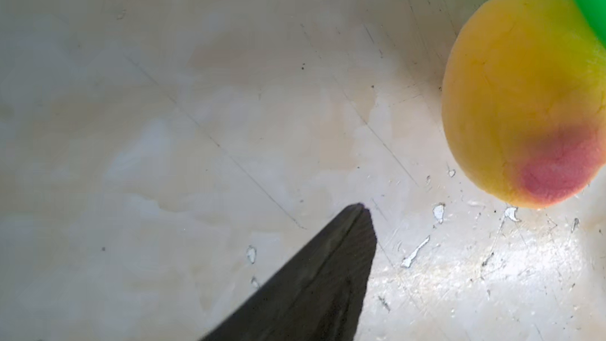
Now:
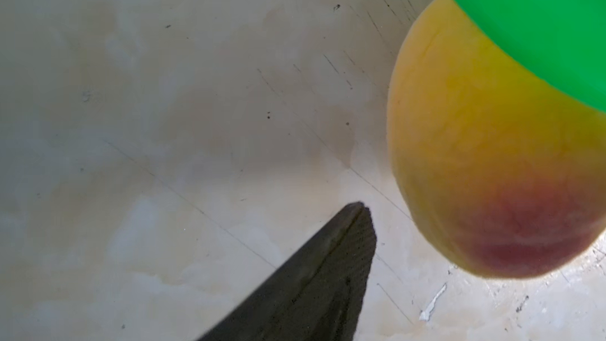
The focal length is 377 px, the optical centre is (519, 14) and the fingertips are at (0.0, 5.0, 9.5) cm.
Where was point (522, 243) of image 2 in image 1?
[555, 170]
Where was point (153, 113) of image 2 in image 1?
[188, 43]
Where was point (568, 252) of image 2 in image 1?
[570, 190]
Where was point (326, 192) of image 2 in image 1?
[341, 142]
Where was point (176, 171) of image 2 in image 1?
[200, 101]
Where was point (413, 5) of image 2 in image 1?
[447, 0]
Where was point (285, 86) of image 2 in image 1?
[323, 43]
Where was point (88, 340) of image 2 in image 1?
[58, 260]
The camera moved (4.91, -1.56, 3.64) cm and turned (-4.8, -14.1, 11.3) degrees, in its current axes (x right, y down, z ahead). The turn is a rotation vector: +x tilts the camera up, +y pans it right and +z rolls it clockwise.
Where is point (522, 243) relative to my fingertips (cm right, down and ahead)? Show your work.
Same point in image 1: (555, 170)
Lens distortion: small
With the camera's turn undone = (555, 170) rotated by (4.8, 14.1, -11.3) degrees = (678, 123)
Parallax in x = 678 − 522 = 156 px
Pixels from centre = 678 − 519 = 159 px
Depth = (focal length × move right − pixels from centre × move ahead) ÷ parallax = (377 × 4.91 − 159 × 3.64) ÷ 156 = (1851.07 − 578.76) ÷ 156 = 1272.31 ÷ 156 = 8.2 cm
Right of the camera ≈ 0.0 cm
Down from the camera ≈ 4.6 cm
From the fingertips = (right, down, depth) − fingertips = (0.0, 4.6, 8.2) − (0.0, 5.0, 9.5) = (0.0, -0.4, -1.3) cm
Between the fingers? maybe
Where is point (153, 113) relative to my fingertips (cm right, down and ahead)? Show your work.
Same point in image 1: (188, 43)
Lens distortion: small
With the camera's turn undone = (188, 43) rotated by (4.8, 14.1, -11.3) degrees = (334, 55)
Parallax in x = 334 − 153 = 181 px
Pixels from centre = 334 − 519 = -185 px
Depth = (focal length × move right − pixels from centre × move ahead) ÷ parallax = (377 × 4.91 − (-185) × 3.64) ÷ 181 = (1851.07 − (-673.4)) ÷ 181 = 2524.47 ÷ 181 = 13.9 cm
Right of the camera ≈ -13.6 cm
Down from the camera ≈ 3.4 cm
From the fingertips = (right, down, depth) − fingertips = (-13.6, 3.4, 13.9) − (0.0, 5.0, 9.5) = (-13.6, -1.6, 4.4) cm
Between the fingers? no
